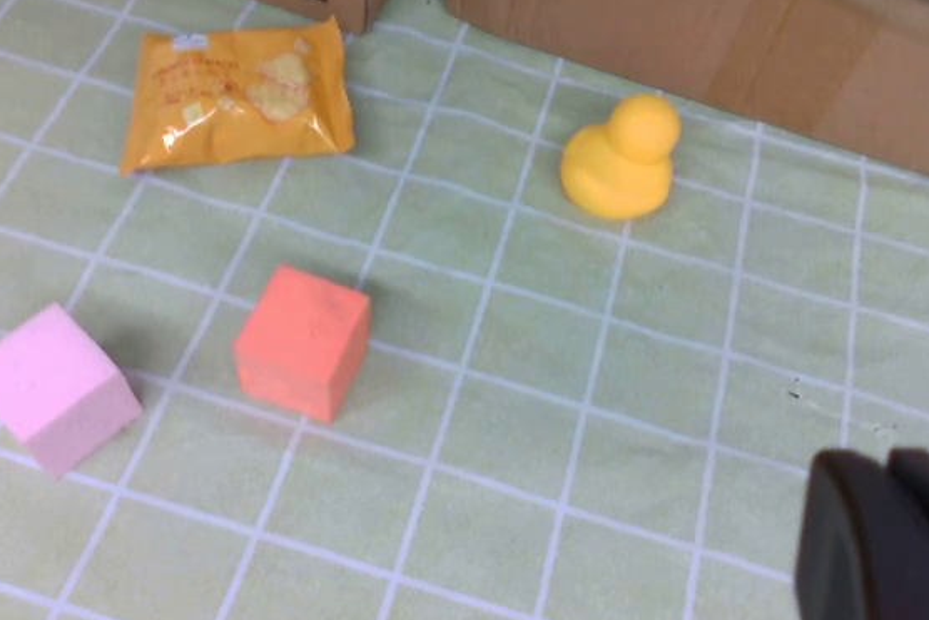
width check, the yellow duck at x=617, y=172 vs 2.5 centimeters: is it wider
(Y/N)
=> Y
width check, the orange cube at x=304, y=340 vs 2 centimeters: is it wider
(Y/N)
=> Y
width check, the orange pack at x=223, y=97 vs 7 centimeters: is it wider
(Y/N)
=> N
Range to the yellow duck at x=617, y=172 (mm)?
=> 411 millimeters
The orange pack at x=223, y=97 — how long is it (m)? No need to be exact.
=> 0.08 meters
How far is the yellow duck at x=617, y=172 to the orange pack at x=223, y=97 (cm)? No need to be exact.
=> 16 centimeters
